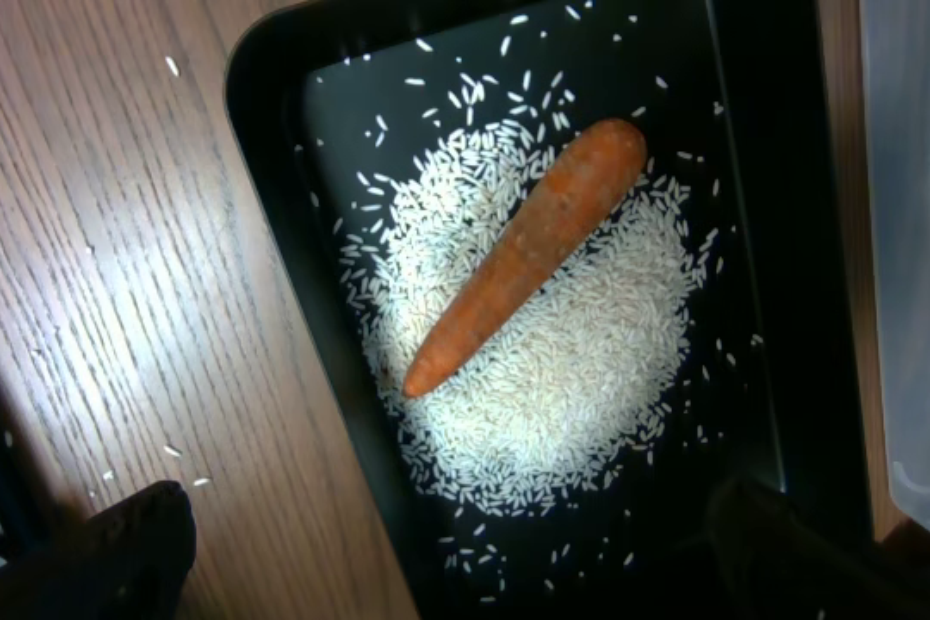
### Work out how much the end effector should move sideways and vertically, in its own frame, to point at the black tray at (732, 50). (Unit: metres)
0.107 metres to the right; 0.068 metres up.

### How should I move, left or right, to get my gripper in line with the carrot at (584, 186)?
Right.

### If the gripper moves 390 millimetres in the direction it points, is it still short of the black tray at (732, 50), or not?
No.

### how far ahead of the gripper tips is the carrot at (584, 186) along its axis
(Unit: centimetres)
12.3 centimetres.

